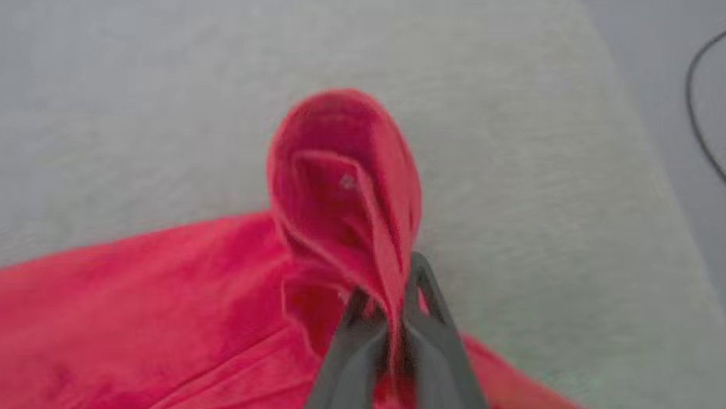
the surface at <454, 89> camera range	23 cm
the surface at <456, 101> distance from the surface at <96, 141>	23 cm
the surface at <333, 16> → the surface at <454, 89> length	10 cm
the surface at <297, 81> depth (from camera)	25 cm
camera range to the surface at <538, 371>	18 cm
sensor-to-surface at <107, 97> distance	26 cm
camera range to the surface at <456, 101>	23 cm
